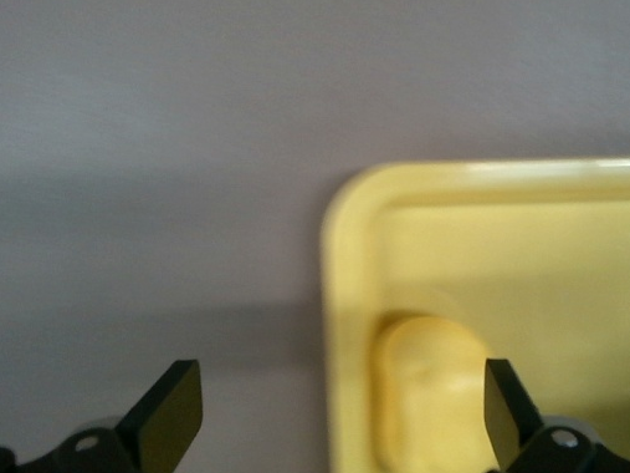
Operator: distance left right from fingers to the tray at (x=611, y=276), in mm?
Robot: right 141
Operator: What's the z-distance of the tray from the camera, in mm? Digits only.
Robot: 264
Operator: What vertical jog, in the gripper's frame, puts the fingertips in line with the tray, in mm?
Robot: up 16
